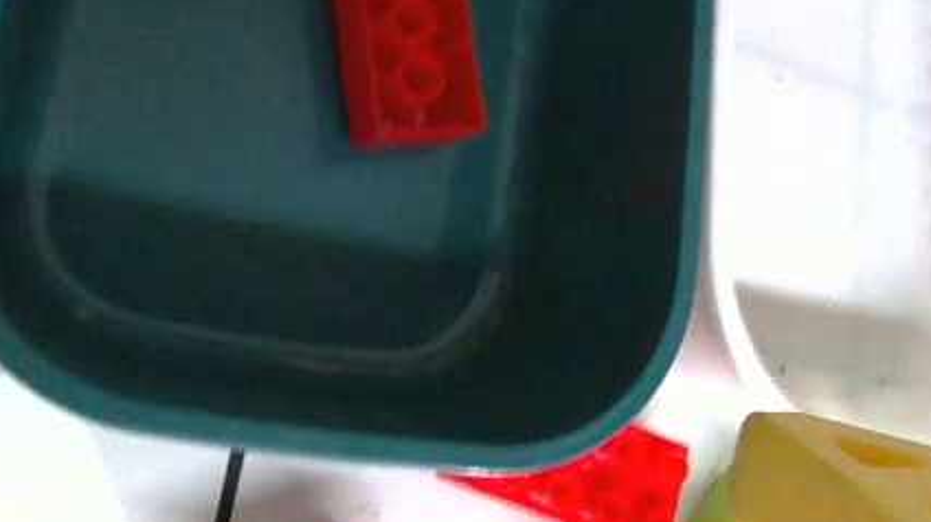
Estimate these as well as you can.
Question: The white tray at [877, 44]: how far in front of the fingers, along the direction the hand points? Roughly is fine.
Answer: 234 mm

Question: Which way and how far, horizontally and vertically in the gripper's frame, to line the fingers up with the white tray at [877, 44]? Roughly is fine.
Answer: 194 mm to the right, then 39 mm down

